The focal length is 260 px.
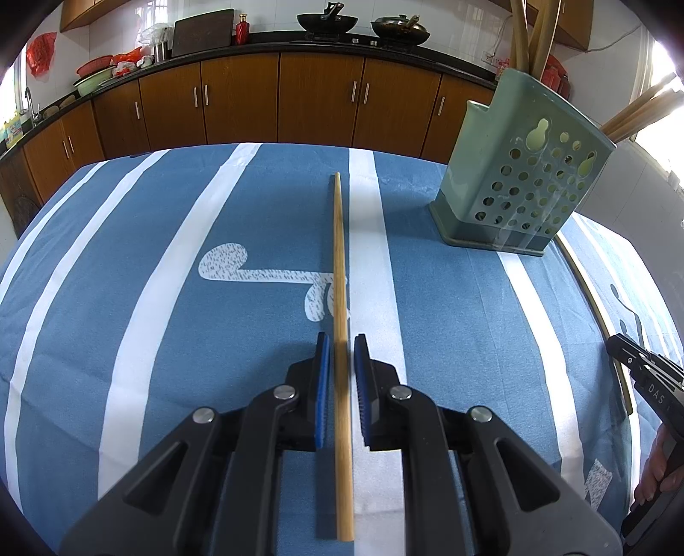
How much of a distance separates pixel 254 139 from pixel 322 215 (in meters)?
1.222

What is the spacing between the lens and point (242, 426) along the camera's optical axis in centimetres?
6.0

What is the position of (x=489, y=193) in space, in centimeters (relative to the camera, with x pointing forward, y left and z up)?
(15.9, -10.6, 6.1)

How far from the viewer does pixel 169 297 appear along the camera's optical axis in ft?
0.444

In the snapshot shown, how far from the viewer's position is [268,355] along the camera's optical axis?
4.89 inches

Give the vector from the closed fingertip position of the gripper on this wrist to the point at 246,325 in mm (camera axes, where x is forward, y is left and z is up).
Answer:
(2, 50, 10)

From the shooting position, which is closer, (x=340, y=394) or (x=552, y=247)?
(x=340, y=394)

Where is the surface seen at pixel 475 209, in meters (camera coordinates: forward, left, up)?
(0.171, -0.099, 0.051)

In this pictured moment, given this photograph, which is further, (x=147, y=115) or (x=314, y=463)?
(x=147, y=115)

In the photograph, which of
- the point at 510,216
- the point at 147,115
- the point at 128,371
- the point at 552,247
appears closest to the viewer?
the point at 128,371

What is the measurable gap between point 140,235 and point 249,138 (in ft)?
3.980

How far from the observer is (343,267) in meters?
0.161

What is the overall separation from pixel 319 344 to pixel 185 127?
143.8 centimetres

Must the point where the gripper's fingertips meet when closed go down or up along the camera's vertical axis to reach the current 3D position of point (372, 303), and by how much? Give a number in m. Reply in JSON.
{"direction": "up", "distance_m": 0.021}

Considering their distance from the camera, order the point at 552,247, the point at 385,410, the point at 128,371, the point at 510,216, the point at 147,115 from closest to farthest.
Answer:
the point at 385,410, the point at 128,371, the point at 510,216, the point at 552,247, the point at 147,115

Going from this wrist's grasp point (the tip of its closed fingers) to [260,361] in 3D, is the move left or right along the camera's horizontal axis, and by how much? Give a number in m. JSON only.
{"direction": "left", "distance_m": 0.040}

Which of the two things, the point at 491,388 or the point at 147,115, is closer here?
the point at 491,388

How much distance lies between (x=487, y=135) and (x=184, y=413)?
0.233 metres

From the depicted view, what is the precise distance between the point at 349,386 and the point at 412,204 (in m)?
0.171

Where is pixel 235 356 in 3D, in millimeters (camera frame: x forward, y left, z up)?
(121, 53, -39)

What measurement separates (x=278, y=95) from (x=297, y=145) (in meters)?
1.008

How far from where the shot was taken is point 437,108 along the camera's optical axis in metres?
1.047

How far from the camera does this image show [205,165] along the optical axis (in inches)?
9.24

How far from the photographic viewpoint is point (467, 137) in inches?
6.12

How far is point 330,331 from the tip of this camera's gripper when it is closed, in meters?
0.011

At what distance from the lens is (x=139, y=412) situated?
0.090 metres

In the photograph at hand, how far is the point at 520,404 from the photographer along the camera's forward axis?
116mm
